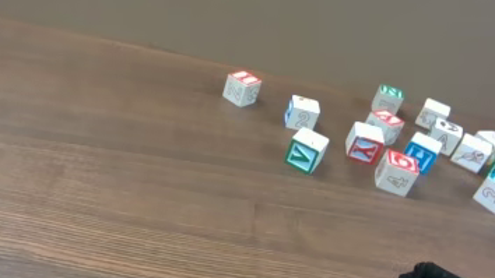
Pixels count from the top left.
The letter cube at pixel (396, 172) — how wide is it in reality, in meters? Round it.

Side to side, the width of the letter cube at pixel (396, 172) is about 0.04 m.

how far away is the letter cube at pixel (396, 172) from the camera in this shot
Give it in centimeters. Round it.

The letter cube at pixel (396, 172) lies at roughly 44 cm from the camera.

